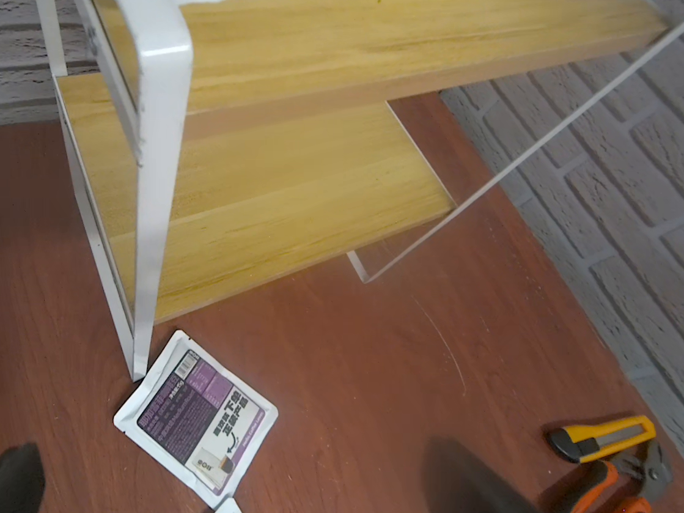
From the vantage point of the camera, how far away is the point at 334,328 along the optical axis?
477mm

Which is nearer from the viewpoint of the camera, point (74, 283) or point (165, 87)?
point (165, 87)

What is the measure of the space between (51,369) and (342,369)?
289mm

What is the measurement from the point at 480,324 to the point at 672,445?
259 millimetres

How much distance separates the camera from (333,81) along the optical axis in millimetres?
128

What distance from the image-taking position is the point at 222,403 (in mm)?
380

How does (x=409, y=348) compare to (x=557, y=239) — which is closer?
(x=409, y=348)

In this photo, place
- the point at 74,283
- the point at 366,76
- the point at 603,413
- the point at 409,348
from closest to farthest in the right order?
1. the point at 366,76
2. the point at 74,283
3. the point at 409,348
4. the point at 603,413

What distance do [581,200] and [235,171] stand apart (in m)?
0.544

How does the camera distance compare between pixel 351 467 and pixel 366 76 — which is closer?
pixel 366 76

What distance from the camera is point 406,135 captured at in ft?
1.316

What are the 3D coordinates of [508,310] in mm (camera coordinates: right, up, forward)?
(202, -62, 606)

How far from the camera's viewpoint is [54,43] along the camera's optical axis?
0.243m

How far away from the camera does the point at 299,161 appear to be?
0.332 metres

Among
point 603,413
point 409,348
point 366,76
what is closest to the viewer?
point 366,76

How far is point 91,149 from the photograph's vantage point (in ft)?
0.834

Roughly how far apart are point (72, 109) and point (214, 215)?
13.0cm

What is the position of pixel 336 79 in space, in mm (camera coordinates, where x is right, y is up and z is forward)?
(-2, 52, 129)

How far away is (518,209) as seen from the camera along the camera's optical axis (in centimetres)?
74.6

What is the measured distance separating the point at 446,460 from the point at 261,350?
1.142ft

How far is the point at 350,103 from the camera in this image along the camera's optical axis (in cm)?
13.8

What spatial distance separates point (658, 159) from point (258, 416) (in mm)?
550

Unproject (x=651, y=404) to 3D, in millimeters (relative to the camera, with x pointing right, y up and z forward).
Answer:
(390, -177, 681)
